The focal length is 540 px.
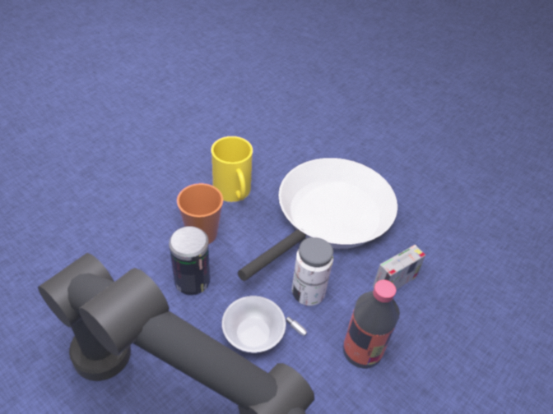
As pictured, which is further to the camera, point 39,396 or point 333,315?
point 333,315

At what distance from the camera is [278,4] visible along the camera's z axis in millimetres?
1738

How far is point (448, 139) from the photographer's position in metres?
1.320

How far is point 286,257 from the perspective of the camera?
1.043 m

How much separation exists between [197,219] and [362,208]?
0.365m

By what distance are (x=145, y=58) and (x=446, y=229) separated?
92.3cm

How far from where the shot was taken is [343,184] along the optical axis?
118.5 centimetres

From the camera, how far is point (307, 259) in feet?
2.889

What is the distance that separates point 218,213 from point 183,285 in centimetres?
14.7

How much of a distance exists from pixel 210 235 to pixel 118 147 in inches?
14.28

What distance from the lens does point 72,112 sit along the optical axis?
130.5cm

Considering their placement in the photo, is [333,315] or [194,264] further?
[333,315]

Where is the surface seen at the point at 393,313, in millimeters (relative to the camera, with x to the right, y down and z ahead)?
(174, 158, 802)

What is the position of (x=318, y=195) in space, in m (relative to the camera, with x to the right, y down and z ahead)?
(0.091, -0.026, 1.158)

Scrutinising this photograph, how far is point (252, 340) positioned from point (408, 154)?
2.016 ft

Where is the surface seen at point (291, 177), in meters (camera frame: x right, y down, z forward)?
(0.032, -0.064, 1.142)

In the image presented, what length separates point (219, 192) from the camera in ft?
3.320

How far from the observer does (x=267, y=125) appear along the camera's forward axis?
4.314 ft

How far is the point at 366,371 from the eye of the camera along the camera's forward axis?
0.893m

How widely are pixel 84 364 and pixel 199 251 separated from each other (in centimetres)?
25.0
